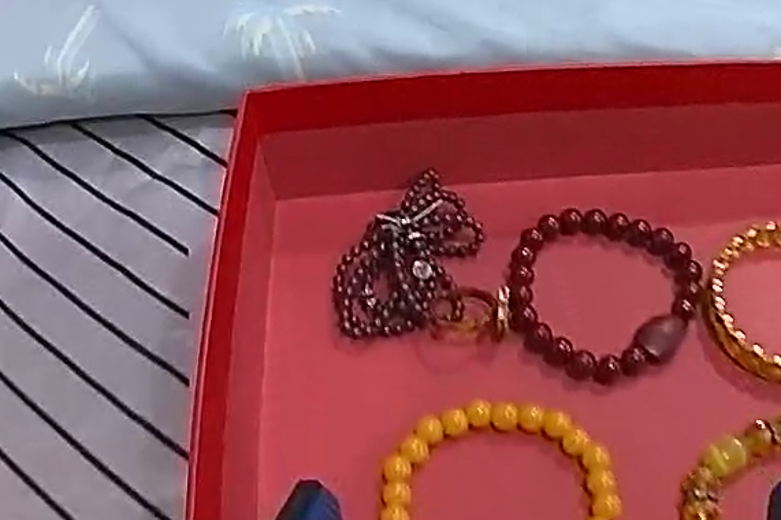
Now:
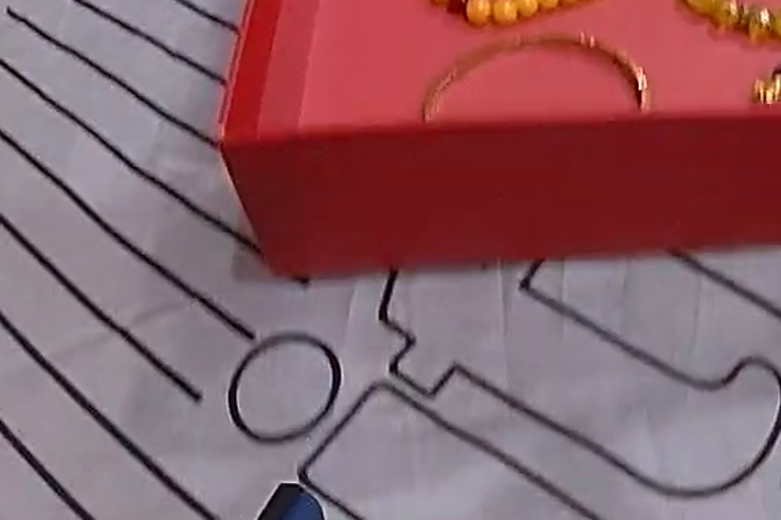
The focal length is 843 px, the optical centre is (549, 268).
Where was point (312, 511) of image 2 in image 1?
on the gripper
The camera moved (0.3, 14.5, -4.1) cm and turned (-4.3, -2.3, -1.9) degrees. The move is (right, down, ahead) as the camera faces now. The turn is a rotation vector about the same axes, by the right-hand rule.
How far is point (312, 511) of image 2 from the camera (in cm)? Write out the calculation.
In image 1: it moves with the camera, so can't triangulate
Estimated depth ≈ 11.4 cm
